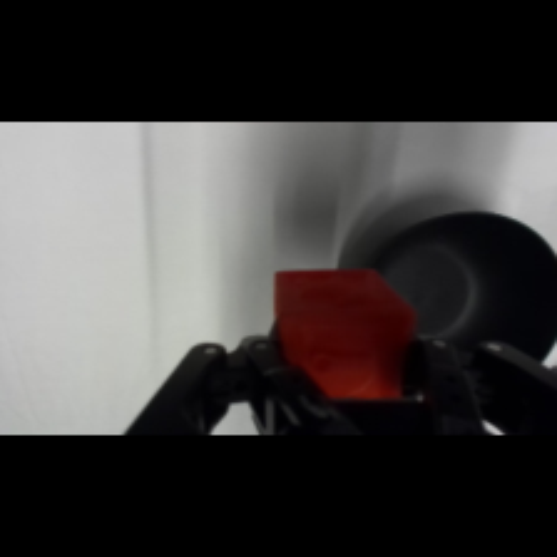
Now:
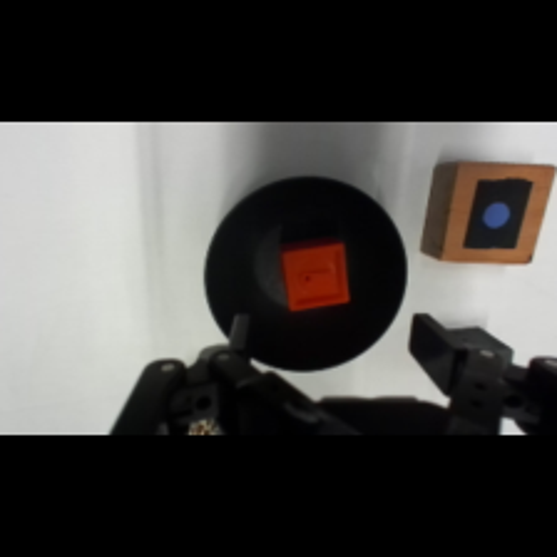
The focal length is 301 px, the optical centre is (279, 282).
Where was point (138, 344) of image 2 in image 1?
hidden
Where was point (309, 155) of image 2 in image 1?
[444, 183]
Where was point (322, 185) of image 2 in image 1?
[478, 218]
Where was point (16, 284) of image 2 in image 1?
[129, 305]
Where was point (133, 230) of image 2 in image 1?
[252, 254]
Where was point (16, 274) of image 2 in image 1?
[130, 296]
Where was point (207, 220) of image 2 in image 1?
[330, 246]
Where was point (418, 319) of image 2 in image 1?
on the gripper
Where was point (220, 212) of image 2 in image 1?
[343, 239]
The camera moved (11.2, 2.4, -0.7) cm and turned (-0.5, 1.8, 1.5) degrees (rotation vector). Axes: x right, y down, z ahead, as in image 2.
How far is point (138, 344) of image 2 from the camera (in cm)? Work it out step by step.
Match in image 1: hidden, so can't triangulate
Depth by eye ≈ 33.9 cm
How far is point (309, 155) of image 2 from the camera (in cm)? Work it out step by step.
Match in image 1: (444, 183)
Lens distortion: small
Corrected for the turn = (444, 183) rotated by (0.5, -1.8, -1.5) degrees = (430, 178)
Shift in x = 430 − 309 = 121 px
Pixels from centre = 430 − 279 = 151 px
Depth = (focal length × move right − pixels from centre × move ahead) ÷ shift = (301 × 11.2 − 151 × (-0.7)) ÷ 121 = (3371.2 − (-105.7)) ÷ 121 = 3476.9 ÷ 121 = 28.7 cm
